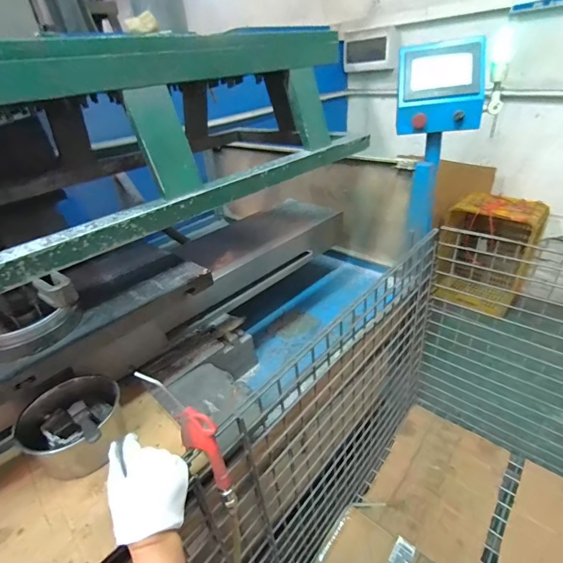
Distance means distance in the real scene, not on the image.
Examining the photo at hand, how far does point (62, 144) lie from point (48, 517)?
0.745m

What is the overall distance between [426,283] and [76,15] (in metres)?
2.082

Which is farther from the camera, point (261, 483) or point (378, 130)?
point (378, 130)

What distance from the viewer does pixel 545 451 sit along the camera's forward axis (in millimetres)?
1221

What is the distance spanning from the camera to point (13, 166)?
764 mm

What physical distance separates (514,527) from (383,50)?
2.407 m

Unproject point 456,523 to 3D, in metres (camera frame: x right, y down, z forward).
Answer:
(0.529, 0.732, 1.053)

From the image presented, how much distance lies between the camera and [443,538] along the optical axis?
1031mm

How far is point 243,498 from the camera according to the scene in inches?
24.52

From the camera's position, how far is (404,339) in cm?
109.2

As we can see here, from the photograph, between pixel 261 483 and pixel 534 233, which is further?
pixel 534 233

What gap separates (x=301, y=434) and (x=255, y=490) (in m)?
0.143

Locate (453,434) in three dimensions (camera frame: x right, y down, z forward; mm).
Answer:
(632, 564, 1283)

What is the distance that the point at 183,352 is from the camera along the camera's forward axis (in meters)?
0.799

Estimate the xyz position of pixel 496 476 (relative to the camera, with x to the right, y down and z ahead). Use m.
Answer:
(0.694, 0.629, 1.125)

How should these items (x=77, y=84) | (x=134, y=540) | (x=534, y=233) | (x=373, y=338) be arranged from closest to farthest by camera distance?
1. (x=134, y=540)
2. (x=77, y=84)
3. (x=373, y=338)
4. (x=534, y=233)

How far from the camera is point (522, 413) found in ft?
4.168

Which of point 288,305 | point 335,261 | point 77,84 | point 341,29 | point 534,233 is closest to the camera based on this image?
point 77,84

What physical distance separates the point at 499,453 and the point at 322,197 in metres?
1.066

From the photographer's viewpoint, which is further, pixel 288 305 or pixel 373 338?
pixel 288 305

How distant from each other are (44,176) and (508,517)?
1589mm

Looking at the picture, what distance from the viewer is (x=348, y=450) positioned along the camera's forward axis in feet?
3.228

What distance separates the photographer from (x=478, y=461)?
1.159 meters
